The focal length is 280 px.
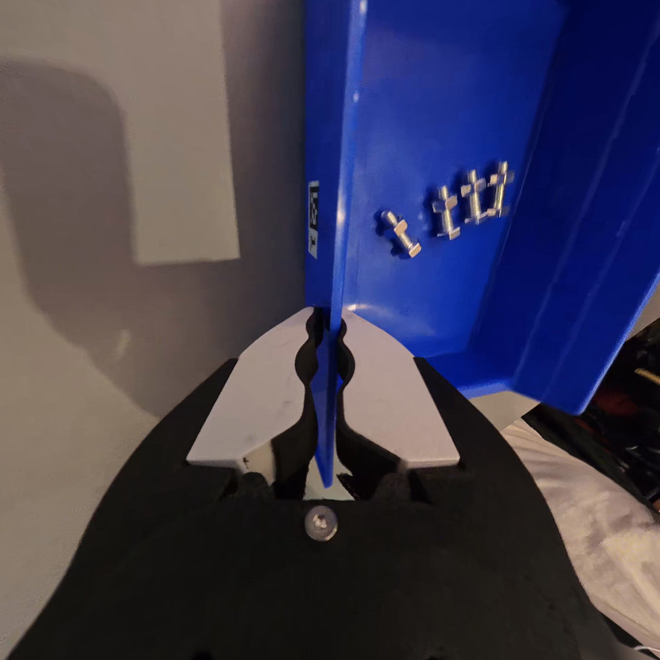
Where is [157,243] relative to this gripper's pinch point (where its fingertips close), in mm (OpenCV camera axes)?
(-102, -42, 20)

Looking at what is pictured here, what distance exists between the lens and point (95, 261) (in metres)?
0.158

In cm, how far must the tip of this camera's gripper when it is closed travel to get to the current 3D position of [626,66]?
21.8

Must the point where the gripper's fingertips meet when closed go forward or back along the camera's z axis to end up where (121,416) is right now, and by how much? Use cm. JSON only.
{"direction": "forward", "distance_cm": 5.8}

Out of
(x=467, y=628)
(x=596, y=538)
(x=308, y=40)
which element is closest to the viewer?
(x=467, y=628)

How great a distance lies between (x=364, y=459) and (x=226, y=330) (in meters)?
0.160

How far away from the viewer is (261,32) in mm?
140

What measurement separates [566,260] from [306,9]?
21.6 centimetres

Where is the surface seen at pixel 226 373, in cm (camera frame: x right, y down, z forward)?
(-3.3, 1.4, 8.8)

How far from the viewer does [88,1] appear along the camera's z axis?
0.387 feet

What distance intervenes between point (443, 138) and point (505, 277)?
126mm

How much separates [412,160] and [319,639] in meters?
0.216

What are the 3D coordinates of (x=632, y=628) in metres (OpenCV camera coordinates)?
(0.344, 0.339, 0.315)

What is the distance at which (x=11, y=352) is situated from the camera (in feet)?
0.533

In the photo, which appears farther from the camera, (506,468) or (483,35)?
(483,35)

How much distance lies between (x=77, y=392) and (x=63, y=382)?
0.010m

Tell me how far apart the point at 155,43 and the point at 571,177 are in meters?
0.253

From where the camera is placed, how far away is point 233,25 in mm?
136

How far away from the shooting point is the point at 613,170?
0.553 ft

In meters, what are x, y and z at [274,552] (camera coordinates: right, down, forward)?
(-0.009, 0.037, 0.046)

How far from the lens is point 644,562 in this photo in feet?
1.093

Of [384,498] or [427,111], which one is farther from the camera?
[427,111]

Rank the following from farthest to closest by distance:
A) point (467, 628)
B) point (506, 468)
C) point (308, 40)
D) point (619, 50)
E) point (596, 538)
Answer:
point (596, 538), point (619, 50), point (308, 40), point (506, 468), point (467, 628)

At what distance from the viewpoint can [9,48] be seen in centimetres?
11.6

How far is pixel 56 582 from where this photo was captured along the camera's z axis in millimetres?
247

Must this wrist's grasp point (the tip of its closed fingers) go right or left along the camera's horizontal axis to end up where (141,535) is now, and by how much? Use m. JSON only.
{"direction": "left", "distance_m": 0.035}

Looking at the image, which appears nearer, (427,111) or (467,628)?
(467,628)
